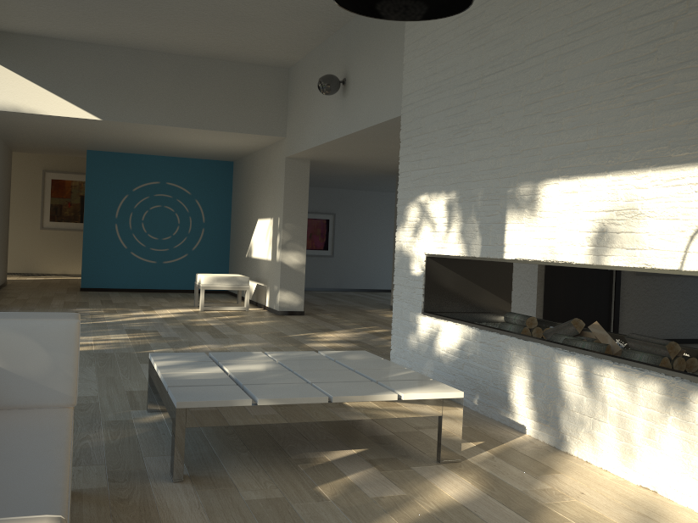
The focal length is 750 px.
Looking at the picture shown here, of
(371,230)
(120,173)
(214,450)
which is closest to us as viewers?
(214,450)

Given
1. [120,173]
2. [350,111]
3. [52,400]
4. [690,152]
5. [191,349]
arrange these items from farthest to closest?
[120,173]
[350,111]
[191,349]
[690,152]
[52,400]

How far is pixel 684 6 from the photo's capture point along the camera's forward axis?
2.86m

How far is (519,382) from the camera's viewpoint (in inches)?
153

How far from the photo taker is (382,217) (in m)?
14.6

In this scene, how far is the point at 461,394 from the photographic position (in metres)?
3.27

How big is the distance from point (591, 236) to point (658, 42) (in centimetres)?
87

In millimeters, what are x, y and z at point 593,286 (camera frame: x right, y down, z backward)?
(2506, 252, -7651)

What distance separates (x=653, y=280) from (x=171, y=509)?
6548 millimetres

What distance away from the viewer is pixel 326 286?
14266mm

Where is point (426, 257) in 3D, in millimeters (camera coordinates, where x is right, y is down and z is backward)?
(517, -29, -5020)

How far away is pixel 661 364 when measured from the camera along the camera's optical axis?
3256 millimetres

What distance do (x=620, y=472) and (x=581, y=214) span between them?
1140 millimetres

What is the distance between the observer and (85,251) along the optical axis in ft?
38.7

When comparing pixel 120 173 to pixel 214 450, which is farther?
pixel 120 173

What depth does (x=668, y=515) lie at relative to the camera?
2.70m

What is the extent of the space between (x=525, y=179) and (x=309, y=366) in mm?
1473

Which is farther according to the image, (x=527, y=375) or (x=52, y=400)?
(x=527, y=375)

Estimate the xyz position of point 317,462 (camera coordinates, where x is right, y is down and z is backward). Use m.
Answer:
(-0.13, 0.85, -3.20)

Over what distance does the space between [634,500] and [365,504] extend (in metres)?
1.04

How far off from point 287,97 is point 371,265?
5833 millimetres

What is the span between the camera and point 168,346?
637 centimetres
